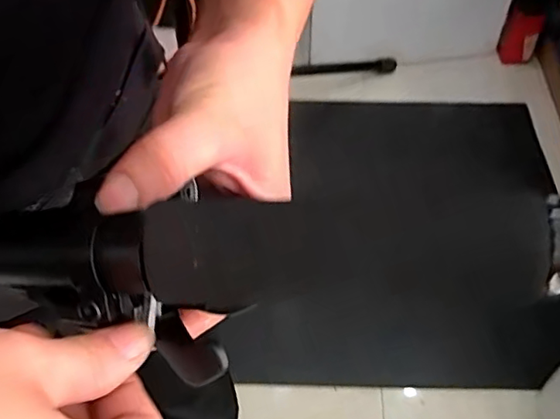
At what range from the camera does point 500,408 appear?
120.1 cm

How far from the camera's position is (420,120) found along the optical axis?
6.188 ft

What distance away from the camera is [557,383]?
1.12m

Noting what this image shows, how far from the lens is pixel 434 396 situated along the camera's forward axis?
1.20 meters

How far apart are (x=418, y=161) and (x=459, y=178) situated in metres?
0.14

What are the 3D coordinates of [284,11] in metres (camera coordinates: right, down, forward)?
(0.002, -0.088, 0.269)

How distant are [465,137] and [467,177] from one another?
0.522 ft

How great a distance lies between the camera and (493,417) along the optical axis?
1193 mm

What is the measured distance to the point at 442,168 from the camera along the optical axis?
1757mm

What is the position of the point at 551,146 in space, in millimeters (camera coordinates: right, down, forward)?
(903, -195, 1888)

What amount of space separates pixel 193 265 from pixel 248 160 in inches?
3.18

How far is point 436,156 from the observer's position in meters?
1.78

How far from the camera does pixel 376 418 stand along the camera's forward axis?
45.92 inches

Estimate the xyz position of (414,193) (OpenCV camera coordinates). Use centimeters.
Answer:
(42.1, -3.8, 174.3)

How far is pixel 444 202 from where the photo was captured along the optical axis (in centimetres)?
170.1
